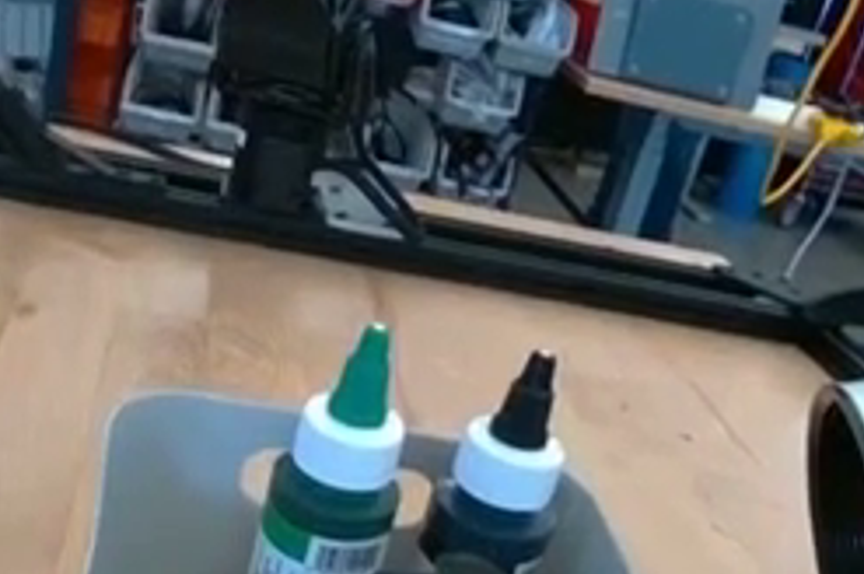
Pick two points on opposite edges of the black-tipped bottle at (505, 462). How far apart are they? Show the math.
Actual size ≈ 2.7 cm
Edge pixels: (459, 444), (557, 483)
Size in pixels = √((557 − 459)² + (483 − 444)²) = 105 px
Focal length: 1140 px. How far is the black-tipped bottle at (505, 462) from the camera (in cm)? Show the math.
Depth = focal length × actual size / size in pixels = 1140 × 2.7 / 105 = 29.3 cm
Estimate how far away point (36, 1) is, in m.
2.46
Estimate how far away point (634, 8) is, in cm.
213.7
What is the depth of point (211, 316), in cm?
58.4
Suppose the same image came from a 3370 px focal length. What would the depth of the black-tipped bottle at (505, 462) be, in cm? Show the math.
Depth = focal length × actual size / size in pixels = 3370 × 2.7 / 105 = 86.7 cm
